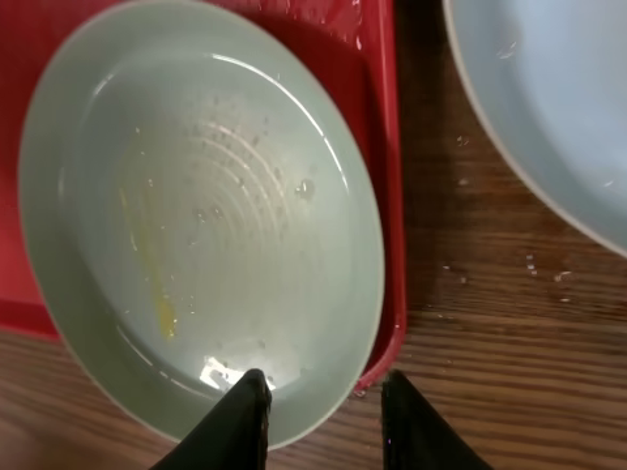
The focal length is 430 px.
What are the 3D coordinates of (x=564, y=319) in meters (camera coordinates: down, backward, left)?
(0.029, -0.145, -0.088)

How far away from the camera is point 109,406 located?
11.19 inches

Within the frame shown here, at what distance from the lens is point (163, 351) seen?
0.220m

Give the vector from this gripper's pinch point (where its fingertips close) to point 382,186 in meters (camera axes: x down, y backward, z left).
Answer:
(-0.051, -0.049, -0.021)

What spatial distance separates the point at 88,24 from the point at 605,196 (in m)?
0.192

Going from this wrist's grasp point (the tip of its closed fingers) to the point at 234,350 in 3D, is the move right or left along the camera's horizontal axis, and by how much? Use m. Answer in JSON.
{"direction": "left", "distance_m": 0.039}

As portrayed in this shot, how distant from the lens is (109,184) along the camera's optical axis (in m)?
0.203

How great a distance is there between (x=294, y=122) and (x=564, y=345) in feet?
0.412

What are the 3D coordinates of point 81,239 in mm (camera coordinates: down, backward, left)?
(2, -219, 119)

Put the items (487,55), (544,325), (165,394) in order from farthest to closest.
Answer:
(165,394)
(544,325)
(487,55)

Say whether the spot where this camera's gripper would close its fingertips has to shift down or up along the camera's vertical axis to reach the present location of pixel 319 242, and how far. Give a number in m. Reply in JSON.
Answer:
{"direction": "up", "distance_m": 0.032}

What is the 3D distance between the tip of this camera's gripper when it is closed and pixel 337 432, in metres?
0.127

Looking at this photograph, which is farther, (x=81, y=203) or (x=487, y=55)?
(x=81, y=203)

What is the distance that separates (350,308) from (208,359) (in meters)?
0.087

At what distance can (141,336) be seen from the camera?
223 mm

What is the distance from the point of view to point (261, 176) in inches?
6.59

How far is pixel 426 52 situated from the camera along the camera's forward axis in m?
0.138

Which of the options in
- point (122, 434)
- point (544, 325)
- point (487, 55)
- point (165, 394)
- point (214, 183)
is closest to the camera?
point (487, 55)

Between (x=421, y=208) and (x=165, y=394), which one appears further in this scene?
(x=165, y=394)

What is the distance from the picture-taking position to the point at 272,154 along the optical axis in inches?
6.40

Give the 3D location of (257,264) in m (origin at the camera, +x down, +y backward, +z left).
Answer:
(0.012, -0.180, 0.023)

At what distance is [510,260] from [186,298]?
143mm

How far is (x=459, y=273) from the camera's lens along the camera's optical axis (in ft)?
0.513

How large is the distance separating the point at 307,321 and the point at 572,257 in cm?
10.1

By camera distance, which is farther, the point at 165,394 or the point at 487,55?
the point at 165,394

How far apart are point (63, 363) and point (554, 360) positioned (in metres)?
0.297

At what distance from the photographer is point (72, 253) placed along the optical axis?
220mm
